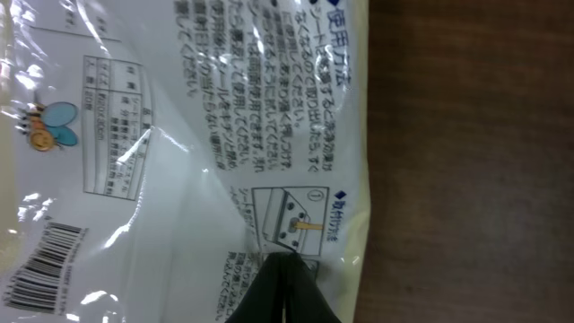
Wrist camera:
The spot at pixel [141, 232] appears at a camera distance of 10.4 centimeters.
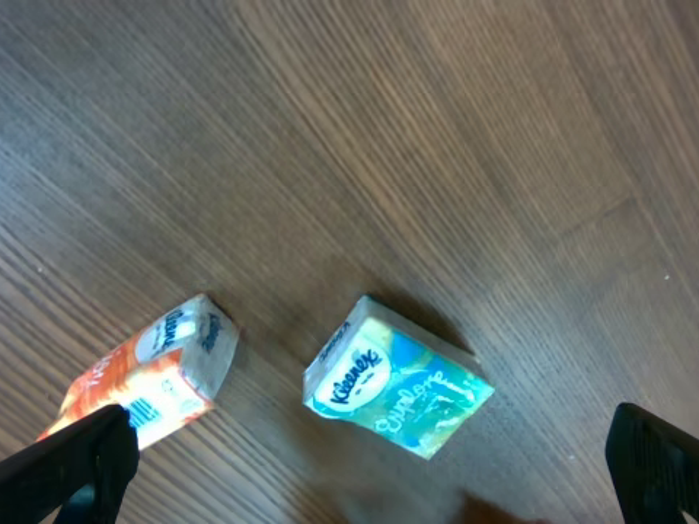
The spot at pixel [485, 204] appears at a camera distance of 20.6 centimeters.
